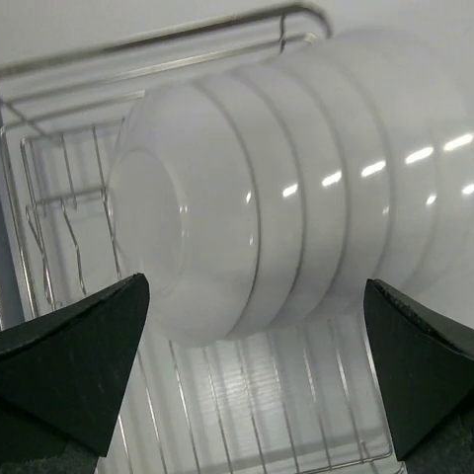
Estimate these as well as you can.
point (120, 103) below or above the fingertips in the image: above
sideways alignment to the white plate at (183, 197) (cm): 5 to the left
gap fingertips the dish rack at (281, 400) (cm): 27
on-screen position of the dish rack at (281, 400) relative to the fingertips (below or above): below
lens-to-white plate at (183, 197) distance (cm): 24
